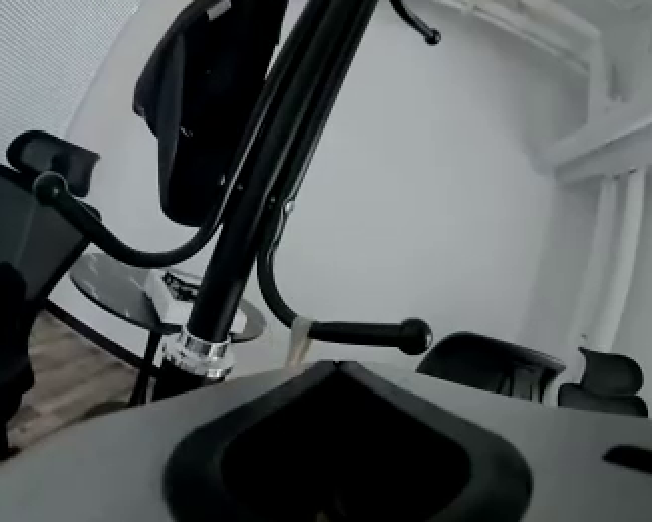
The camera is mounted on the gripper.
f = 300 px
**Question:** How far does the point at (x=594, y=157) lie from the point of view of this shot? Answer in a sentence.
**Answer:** The distance from the camera to the point at (x=594, y=157) is 123.5 centimeters.

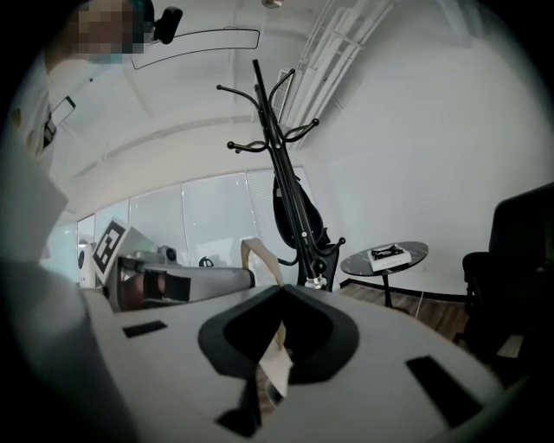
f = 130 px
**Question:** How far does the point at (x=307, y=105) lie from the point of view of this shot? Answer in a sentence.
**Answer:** The distance from the camera to the point at (x=307, y=105) is 148.3 centimeters.

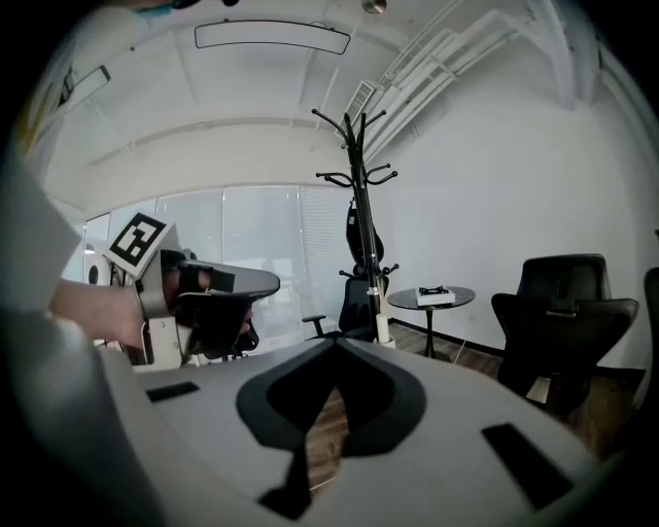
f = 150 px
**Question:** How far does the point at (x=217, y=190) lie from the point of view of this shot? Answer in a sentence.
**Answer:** The distance from the camera to the point at (x=217, y=190) is 178.5 centimeters.

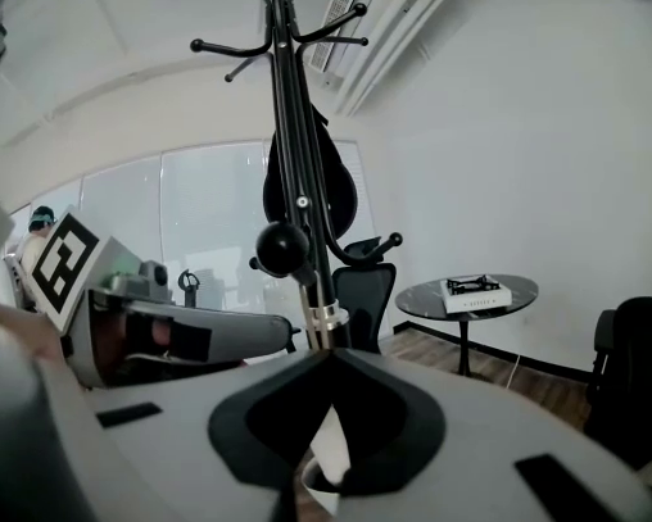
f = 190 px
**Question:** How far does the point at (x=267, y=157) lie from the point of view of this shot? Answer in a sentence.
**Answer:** The distance from the camera to the point at (x=267, y=157) is 179.8 centimeters.

